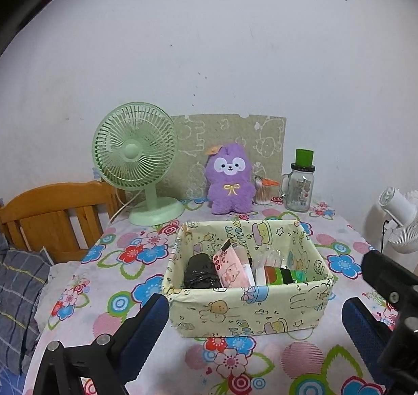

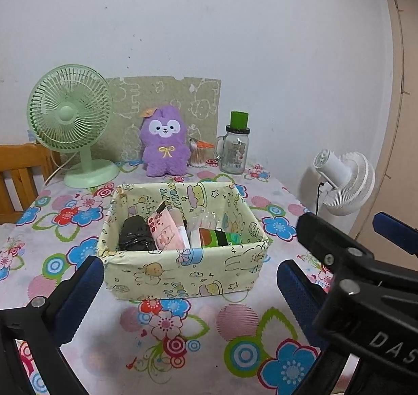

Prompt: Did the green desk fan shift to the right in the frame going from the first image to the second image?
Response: no

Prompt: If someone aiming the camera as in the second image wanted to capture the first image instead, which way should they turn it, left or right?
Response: left

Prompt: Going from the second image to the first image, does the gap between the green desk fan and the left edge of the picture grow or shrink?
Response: grow

